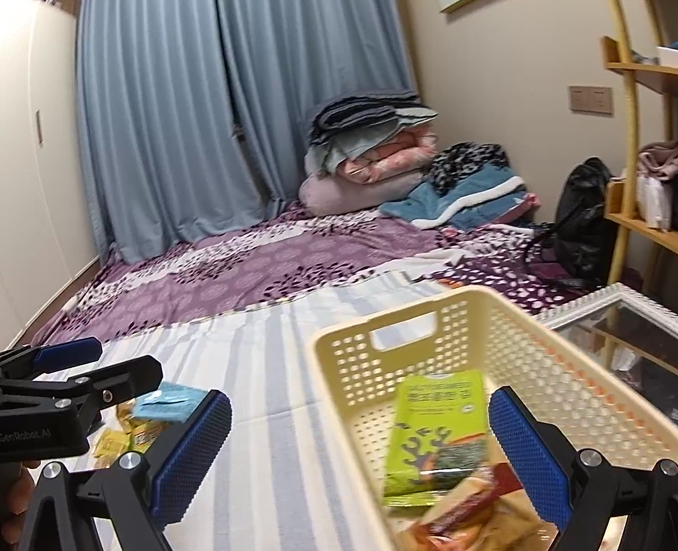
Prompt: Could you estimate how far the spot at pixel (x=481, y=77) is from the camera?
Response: 1.102 m.

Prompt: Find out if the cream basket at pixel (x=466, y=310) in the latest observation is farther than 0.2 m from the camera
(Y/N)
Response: Y.

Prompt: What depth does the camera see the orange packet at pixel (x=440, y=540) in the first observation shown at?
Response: 0.140 m.

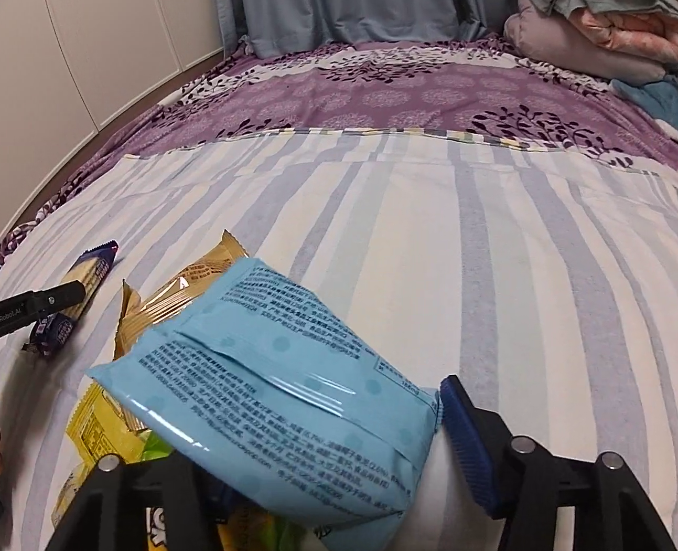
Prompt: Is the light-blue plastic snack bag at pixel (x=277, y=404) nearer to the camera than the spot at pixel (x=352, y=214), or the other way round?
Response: The light-blue plastic snack bag at pixel (x=277, y=404).

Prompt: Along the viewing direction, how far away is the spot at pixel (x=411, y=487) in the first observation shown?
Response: 0.198 m.

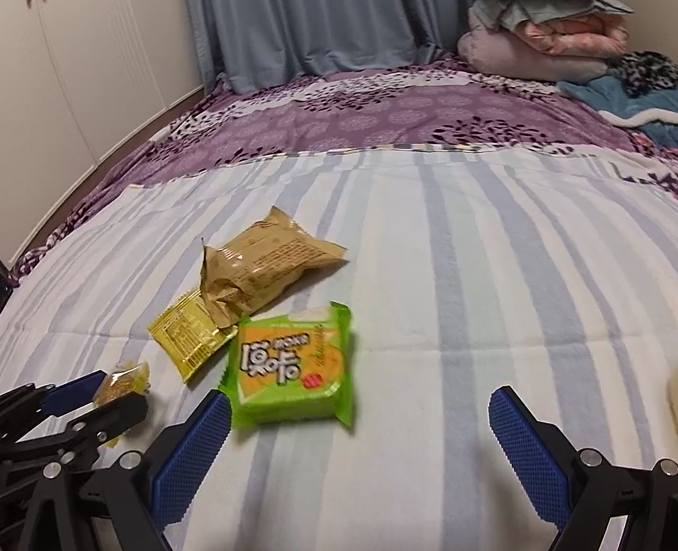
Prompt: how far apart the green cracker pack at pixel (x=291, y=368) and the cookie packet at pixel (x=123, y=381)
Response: 0.107 m.

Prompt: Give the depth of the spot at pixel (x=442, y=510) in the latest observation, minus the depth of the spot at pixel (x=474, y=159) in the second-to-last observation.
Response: -0.270 m.

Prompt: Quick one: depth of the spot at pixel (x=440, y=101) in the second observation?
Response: 0.538 m.

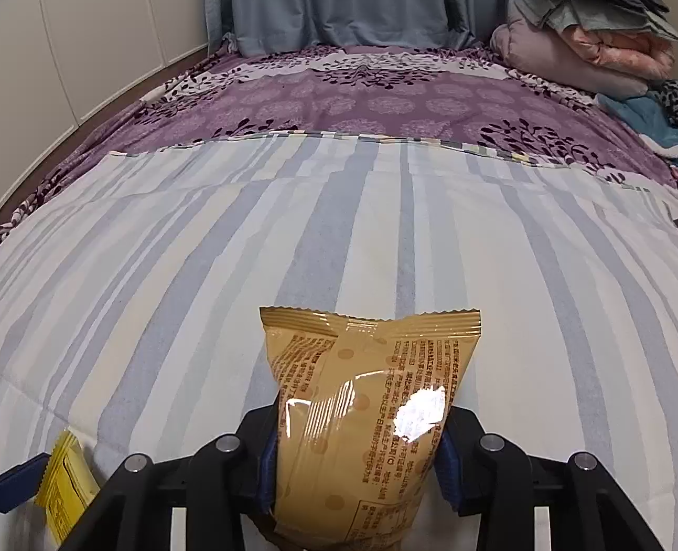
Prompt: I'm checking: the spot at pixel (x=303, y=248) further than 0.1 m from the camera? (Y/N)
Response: Y.

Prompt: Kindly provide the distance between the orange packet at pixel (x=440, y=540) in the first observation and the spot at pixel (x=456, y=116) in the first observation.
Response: 1.640 m.

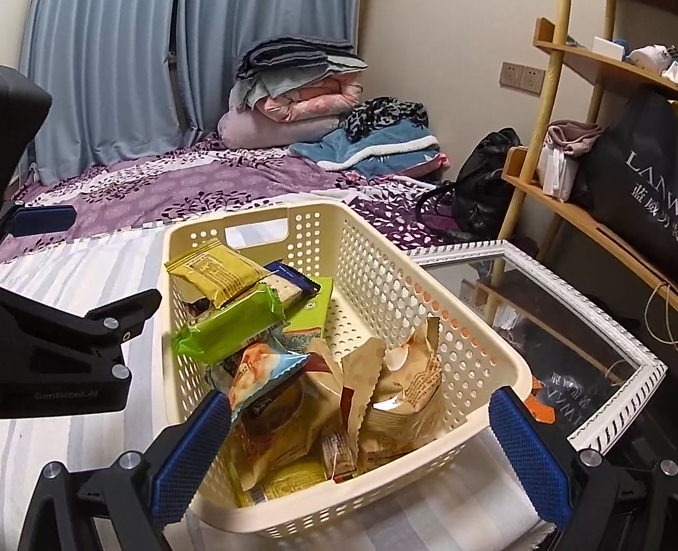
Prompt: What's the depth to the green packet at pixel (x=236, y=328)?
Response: 0.179 m.

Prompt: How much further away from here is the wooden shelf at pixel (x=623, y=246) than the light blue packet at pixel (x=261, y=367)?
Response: 0.216 m.

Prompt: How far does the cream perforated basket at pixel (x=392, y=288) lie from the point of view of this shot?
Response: 0.276 m.

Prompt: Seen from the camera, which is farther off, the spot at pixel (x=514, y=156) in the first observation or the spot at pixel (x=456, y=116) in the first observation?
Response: The spot at pixel (x=456, y=116) in the first observation.

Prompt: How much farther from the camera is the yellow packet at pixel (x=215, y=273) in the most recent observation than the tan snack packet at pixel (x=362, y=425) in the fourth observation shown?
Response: 0.141 m.

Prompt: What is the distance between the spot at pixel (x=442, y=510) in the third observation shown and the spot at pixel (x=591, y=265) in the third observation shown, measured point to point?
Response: 0.206 m.

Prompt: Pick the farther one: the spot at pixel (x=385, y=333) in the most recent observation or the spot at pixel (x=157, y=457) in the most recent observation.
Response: The spot at pixel (x=385, y=333) in the most recent observation.

